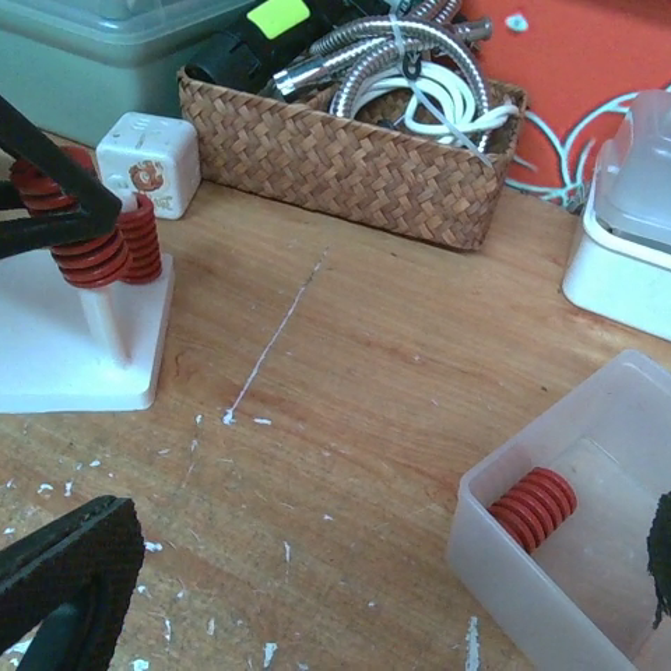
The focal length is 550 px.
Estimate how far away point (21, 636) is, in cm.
6.8
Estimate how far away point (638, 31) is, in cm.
45.8
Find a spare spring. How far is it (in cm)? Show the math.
Pixel: (531, 506)
Edge pixels: (514, 483), (558, 527)
Apparent size = sqrt((558 - 514)**2 + (527 - 483)**2) = 62 px
Actual size ~ 2.9 cm
Distance = focal length * actual size / apparent size = 550 * 2.9 / 62 = 25.7 cm
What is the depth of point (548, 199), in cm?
57.5
